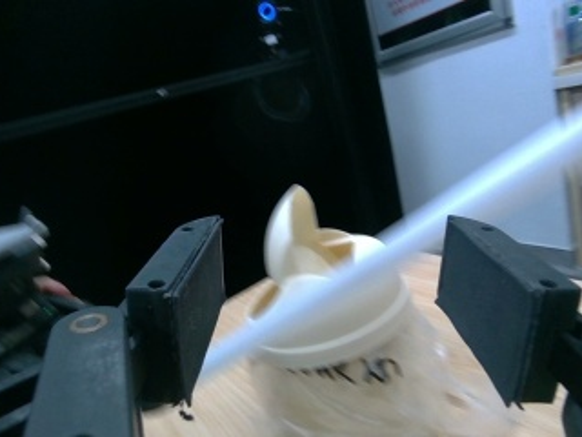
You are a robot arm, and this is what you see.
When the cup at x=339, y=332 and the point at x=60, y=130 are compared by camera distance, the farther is the point at x=60, y=130.
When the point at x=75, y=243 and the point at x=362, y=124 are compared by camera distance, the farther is the point at x=362, y=124.
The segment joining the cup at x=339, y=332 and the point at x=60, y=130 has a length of 1.22 meters.
